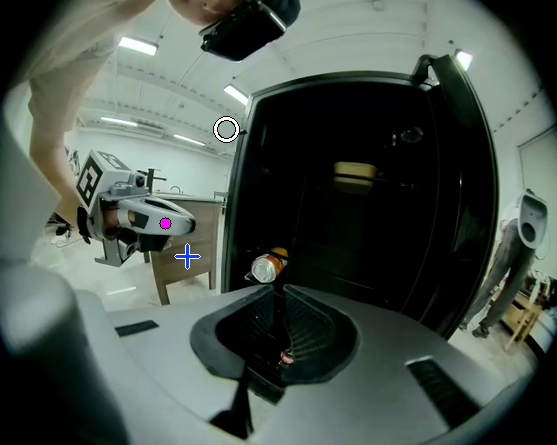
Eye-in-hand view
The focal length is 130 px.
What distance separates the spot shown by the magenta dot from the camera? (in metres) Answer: 0.12
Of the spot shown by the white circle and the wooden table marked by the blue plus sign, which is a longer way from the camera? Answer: spot shown by the white circle
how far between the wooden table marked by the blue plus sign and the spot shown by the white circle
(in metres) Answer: 4.07
